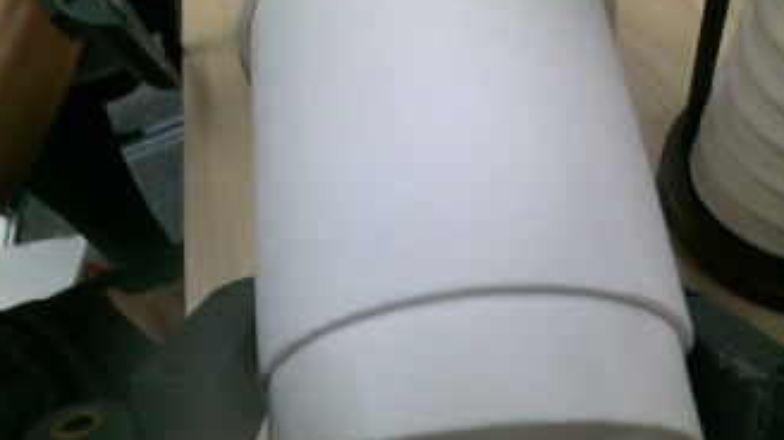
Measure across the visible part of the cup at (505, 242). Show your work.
Real size ≈ 5.4 cm
Opposite edges: (256, 257), (664, 234)
Size in pixels = √((664 − 256)² + (257 − 234)²) = 409 px
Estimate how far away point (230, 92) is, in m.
0.30
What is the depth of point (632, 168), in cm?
6.8
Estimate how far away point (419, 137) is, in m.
0.06
